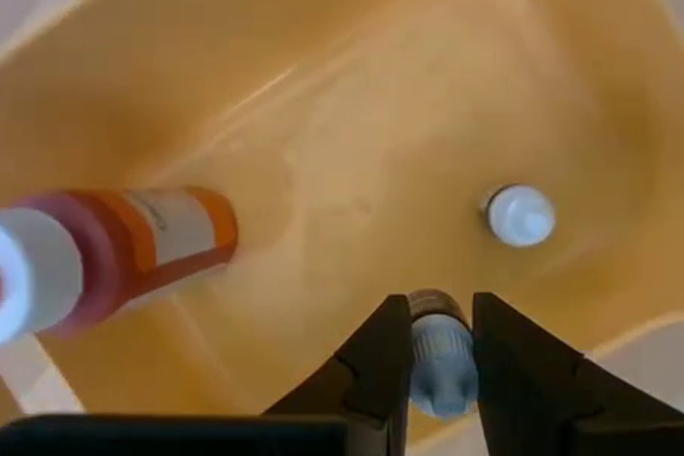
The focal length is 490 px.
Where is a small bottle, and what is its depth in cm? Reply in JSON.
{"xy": [29, 268], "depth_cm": 9.4}
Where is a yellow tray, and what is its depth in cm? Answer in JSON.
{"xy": [349, 87], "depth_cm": 17.7}
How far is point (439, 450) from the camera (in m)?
0.19
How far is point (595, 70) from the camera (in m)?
0.16
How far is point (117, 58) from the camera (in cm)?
13.0
